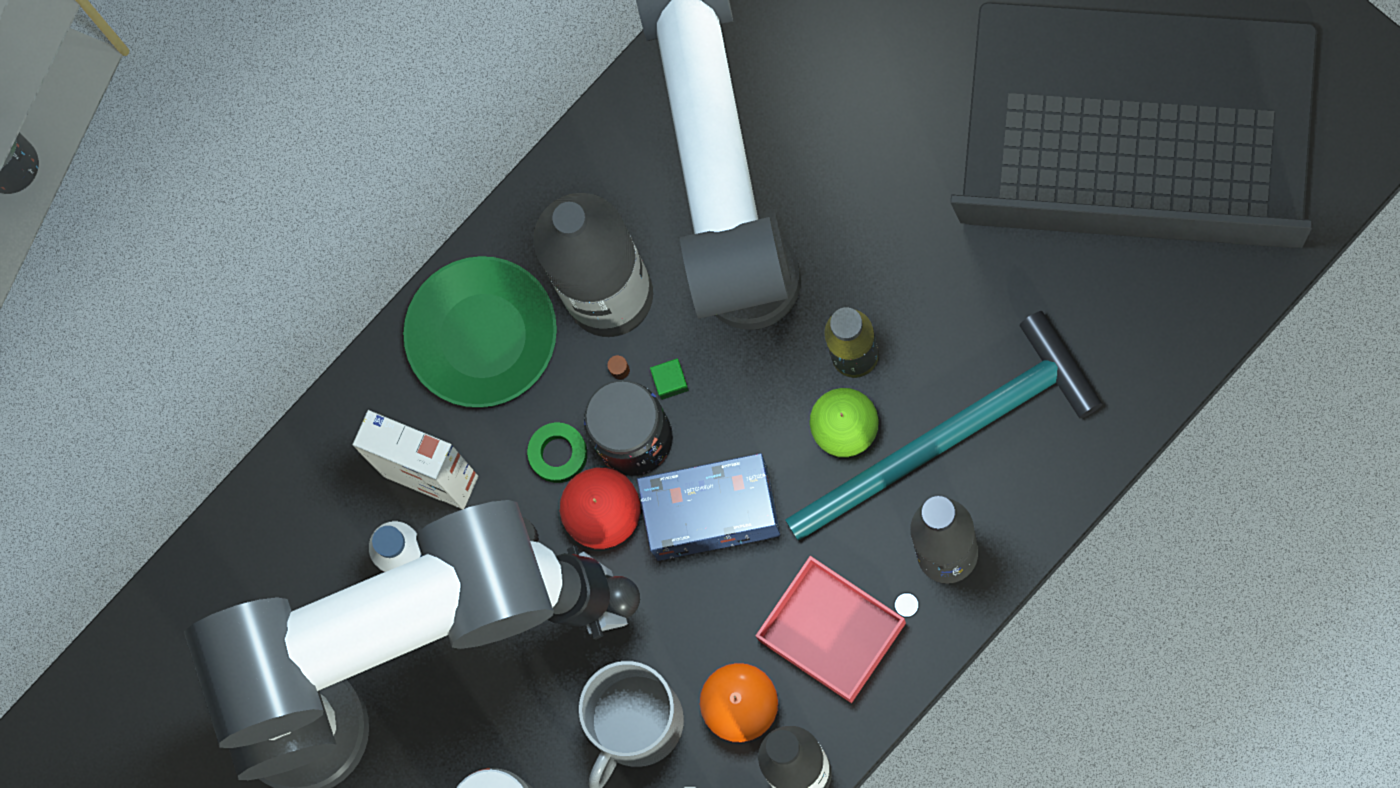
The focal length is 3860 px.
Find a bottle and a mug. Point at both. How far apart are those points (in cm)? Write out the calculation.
Bottle: pixel (593, 264), depth: about 360.3 cm
Mug: pixel (629, 717), depth: about 376.3 cm
Difference across the image: about 43.8 cm
Depth difference = 376.3 - 360.3 = 16.0 cm
Total distance = sqrt(difference across the image^2 + depth difference^2) = sqrt(43.8^2 + 16.0^2) = 46.6 cm
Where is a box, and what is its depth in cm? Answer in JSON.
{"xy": [415, 459], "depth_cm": 366.6}
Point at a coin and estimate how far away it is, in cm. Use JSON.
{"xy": [906, 605], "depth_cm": 376.0}
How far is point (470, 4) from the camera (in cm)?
475.7
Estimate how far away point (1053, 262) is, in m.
3.82
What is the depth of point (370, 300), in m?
4.69
